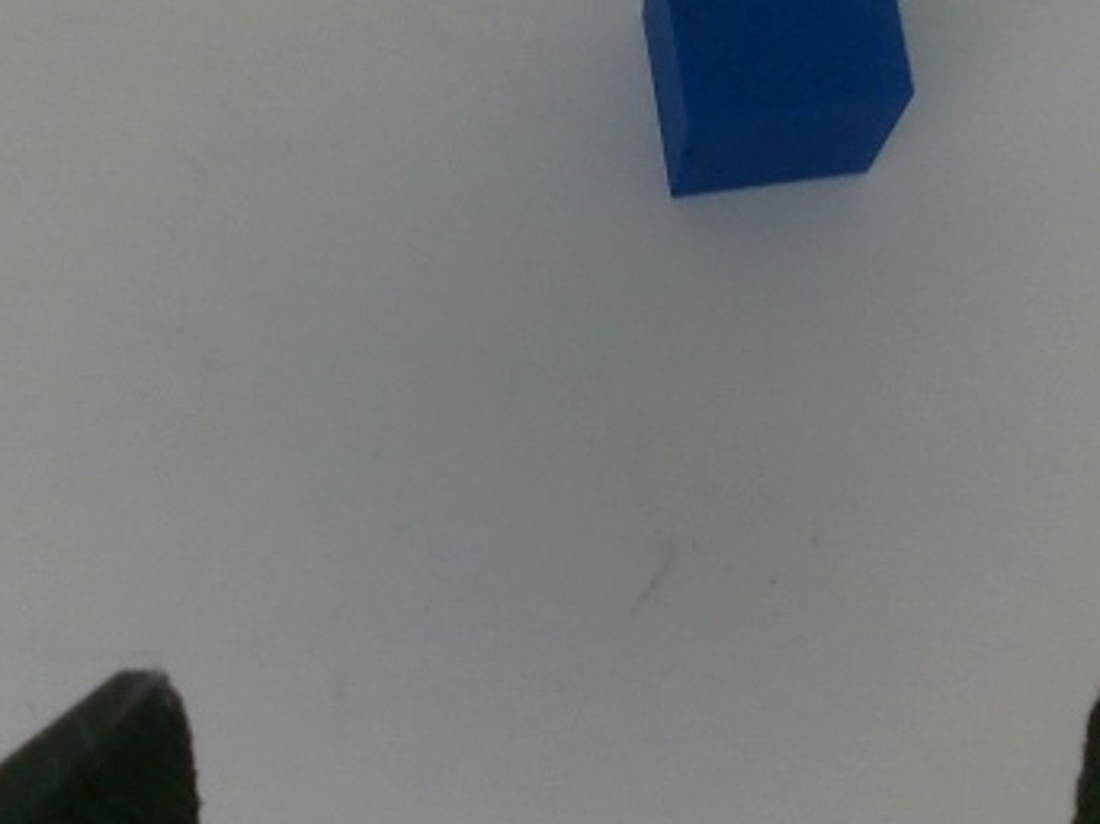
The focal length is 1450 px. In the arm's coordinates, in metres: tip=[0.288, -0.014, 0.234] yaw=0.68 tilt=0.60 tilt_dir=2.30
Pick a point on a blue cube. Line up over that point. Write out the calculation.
Blue cube: pixel (777, 56)
Spot straight below the gripper: (625, 754)
Offset right in the picture ≈ 0.034 m
Offset up in the picture ≈ 0.146 m
Picture right, in the arm's axes = (cos(yaw), sin(yaw)) = (cos(0.68), sin(0.68)) = (0.778, 0.629)
Picture up, in the arm's axes = (-sin(yaw), cos(yaw)) = (-0.629, 0.778)
Move = offset right × picture right + offset up × picture up = 0.034 × (0.778, 0.629) + 0.146 × (-0.629, 0.778) = (-0.065, 0.135) m
Goal = tip + move = (0.288, -0.014) + (-0.065, 0.135) = (0.223, 0.121) m
Distance to move = √((-0.065)² + 0.135²) = 0.150 m
Lined up to begin with (within 0.02 m)? 0.150 ≥ 0.02, so no
